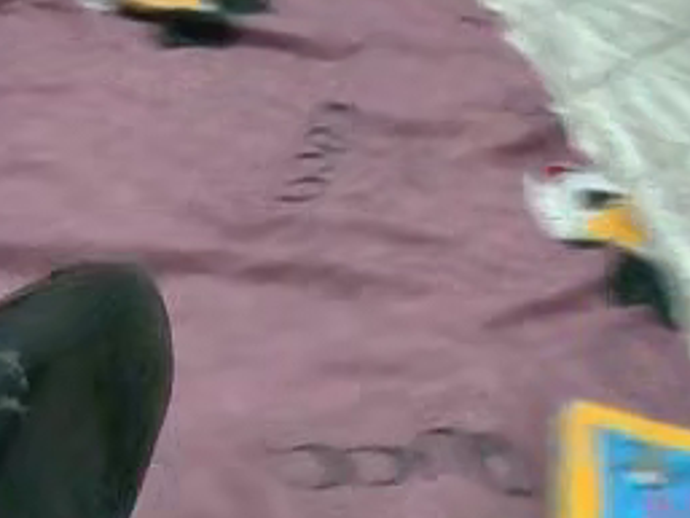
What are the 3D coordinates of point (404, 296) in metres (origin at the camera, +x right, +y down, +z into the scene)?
(0.026, 0.016, 0.472)

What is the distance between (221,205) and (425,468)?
21.9 cm

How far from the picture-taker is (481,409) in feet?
1.213

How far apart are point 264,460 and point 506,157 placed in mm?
300

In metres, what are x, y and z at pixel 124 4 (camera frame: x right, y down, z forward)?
(-0.136, -0.159, 0.701)

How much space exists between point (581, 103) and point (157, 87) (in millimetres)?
268

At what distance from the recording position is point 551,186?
561mm

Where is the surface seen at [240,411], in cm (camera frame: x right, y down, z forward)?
(-3.3, 5.0, 36.3)

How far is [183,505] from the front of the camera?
0.303 m

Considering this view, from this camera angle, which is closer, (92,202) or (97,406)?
(97,406)

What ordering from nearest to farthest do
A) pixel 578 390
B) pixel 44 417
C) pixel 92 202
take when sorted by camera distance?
pixel 44 417
pixel 578 390
pixel 92 202

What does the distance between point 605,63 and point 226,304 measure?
1.438 ft

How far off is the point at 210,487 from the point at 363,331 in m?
0.107

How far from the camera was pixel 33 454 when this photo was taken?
0.239 ft

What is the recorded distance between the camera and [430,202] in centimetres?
53.6

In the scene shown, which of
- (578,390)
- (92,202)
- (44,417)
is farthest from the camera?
(92,202)

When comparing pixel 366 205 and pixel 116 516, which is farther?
pixel 366 205

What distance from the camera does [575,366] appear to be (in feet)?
1.454

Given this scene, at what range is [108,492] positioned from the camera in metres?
0.091

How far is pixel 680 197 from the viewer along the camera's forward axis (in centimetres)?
61.4

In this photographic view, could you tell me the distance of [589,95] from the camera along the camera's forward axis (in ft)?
2.324

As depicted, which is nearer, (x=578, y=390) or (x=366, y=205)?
(x=578, y=390)

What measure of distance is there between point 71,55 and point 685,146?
0.370 m
